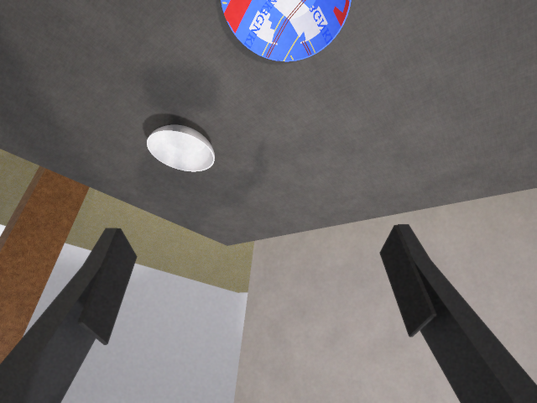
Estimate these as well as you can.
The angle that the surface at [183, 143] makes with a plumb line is 90°.
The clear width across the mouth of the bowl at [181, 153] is 9.2 cm.
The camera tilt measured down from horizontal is 27°.
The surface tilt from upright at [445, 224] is 0°.
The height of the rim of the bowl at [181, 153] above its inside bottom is 2.4 cm.
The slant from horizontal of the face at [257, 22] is 47°.
